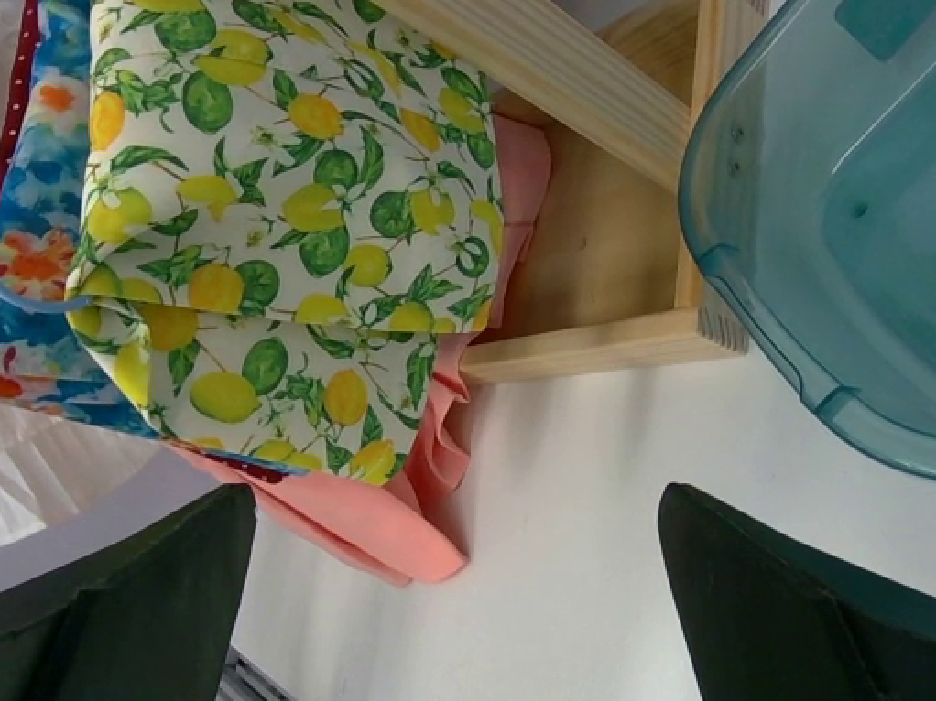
Input: Tell me whether the bin at (x=896, y=196) is left or right of the end effector. Answer in a sentence.
Output: To reach the bin at (x=896, y=196), the hand has to go right.
Input: Approach-axis distance from fingertips to the bin at (x=896, y=196), please. (Unit: inches) A rough figure will do. Answer in a sentence.
Output: In the gripper's forward direction, the gap from the tips to the bin at (x=896, y=196) measures 9 inches.
